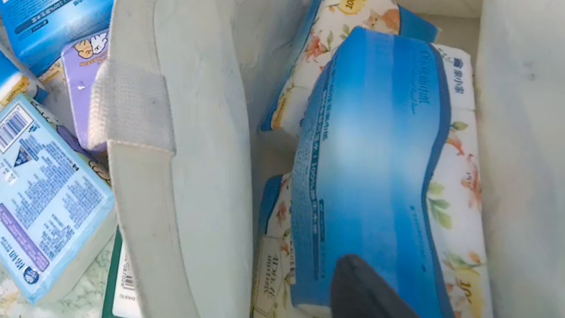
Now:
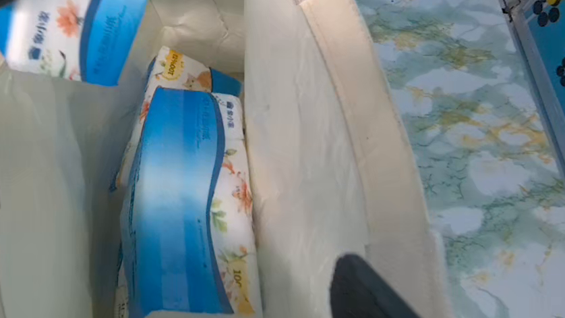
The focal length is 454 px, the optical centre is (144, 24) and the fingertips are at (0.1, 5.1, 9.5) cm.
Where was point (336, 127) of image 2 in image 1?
out of view
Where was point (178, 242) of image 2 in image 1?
[386, 230]
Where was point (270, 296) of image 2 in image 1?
out of view
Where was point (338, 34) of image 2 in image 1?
out of view
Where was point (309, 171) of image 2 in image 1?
out of view
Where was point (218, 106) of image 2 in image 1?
[442, 62]
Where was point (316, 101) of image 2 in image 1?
out of view
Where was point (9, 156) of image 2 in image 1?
[180, 89]
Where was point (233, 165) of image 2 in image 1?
[462, 144]
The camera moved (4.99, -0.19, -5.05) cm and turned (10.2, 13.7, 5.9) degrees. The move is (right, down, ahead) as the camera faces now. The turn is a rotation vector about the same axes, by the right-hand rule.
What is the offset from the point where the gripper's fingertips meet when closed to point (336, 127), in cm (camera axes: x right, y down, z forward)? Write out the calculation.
Same point in image 1: out of view, so can't triangulate
Depth by eye ~ 23.0 cm
Right of the camera ~ 9.7 cm
Down from the camera ~ 4.9 cm
Offset = (right, down, depth) - fingertips = (9.7, 4.9, 23.0) - (0.1, 5.1, 9.5) = (9.6, -0.2, 13.5) cm
Would the fingertips close on that exact spot? no
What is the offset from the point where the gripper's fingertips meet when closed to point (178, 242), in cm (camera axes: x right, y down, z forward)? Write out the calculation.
Same point in image 1: (386, 230)
Lens distortion: small
With the camera's turn undone = (386, 230) rotated by (-10.2, -13.7, -5.9) degrees = (299, 288)
Parallax in x = 299 - 178 = 121 px
Pixels from centre = 299 - 144 = 155 px
Depth = (focal length * move right - pixels from centre * move ahead) / parallax = (454 * 4.99 - 155 * (-5.05)) / 121 = (2265.46 - (-782.75)) / 121 = 3048.21 / 121 = 25.2 cm
Right of the camera ~ 1.9 cm
Down from the camera ~ 11.3 cm
Offset = (right, down, depth) - fingertips = (1.9, 11.3, 25.2) - (0.1, 5.1, 9.5) = (1.8, 6.2, 15.7) cm
Would the fingertips close on that exact spot? no
